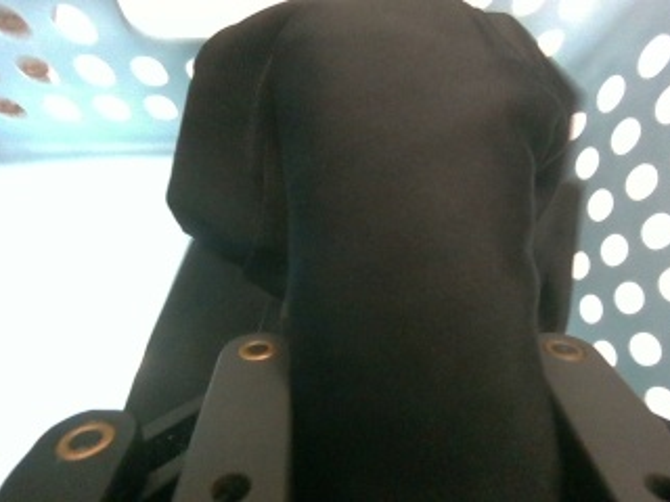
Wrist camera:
What's the camera's distance to pixel (x=338, y=214)? I need it in meters. Answer in JSON.

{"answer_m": 0.076}

Locate any basket wall with one point. Answer in JSON.

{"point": [652, 208]}

Locate a black cloth and estimate the distance from the camera (meters). Answer in JSON.

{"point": [411, 208], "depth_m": 0.074}

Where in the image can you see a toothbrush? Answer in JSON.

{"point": null}

